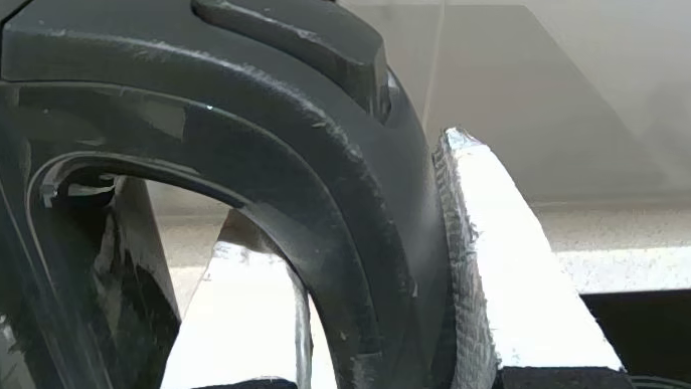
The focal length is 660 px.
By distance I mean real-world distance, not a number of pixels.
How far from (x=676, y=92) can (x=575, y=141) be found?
3.29 inches

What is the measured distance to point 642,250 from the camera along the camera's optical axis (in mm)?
591

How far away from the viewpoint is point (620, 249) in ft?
1.93

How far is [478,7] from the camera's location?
44.4 cm

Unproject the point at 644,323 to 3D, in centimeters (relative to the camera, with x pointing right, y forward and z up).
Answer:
(23.7, 52.4, -10.2)

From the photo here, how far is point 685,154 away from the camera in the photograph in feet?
1.83

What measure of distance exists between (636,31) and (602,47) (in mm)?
25

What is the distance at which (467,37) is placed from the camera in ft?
1.50

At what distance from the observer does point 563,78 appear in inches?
19.32

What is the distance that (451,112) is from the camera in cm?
49.0

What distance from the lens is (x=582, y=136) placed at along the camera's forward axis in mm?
526

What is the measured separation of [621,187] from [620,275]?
0.08 metres

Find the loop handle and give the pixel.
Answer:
(310,166)

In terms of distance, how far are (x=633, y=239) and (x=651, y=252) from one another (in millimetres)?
21

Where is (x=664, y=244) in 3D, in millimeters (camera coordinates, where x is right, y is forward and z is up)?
(286, 596, -45)
